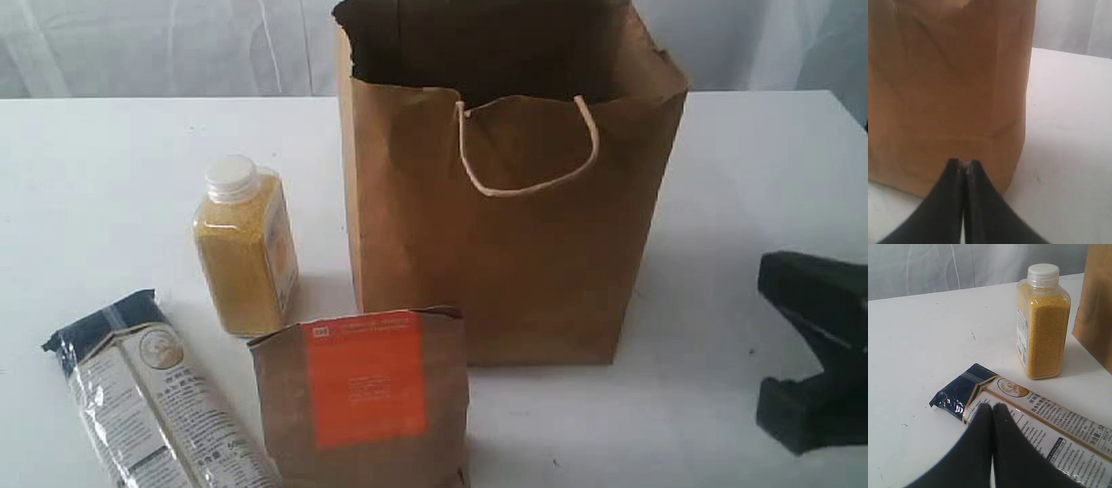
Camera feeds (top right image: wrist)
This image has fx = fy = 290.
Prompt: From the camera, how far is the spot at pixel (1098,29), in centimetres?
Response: Approximately 69.1 cm.

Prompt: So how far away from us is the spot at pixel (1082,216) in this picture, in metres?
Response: Approximately 0.366 m.

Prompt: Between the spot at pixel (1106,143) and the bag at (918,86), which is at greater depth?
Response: The spot at pixel (1106,143).

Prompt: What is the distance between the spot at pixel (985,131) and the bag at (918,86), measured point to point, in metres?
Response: Approximately 0.071 m.

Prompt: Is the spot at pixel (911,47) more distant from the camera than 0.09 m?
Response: Yes.

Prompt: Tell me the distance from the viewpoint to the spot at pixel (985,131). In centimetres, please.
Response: Approximately 26.1 cm.

